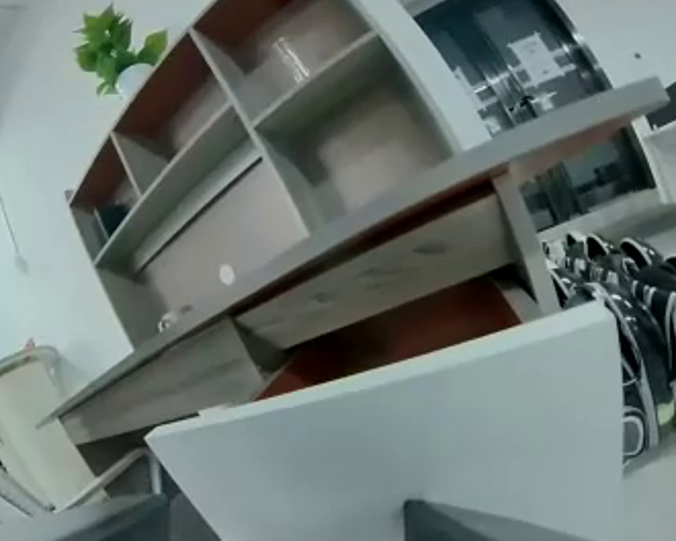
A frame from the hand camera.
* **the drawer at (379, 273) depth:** 7.8 inches
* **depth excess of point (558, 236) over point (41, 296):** 61.6 inches
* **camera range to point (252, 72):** 24.7 inches
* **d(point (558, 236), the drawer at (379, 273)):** 129.0 inches
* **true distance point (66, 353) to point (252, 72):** 60.8 inches
